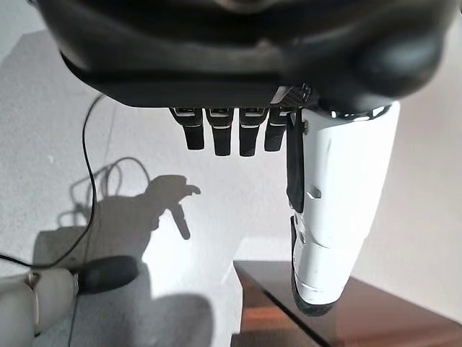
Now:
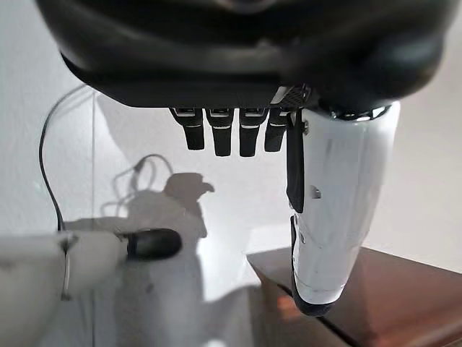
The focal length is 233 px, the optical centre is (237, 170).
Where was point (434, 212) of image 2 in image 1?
[417, 258]
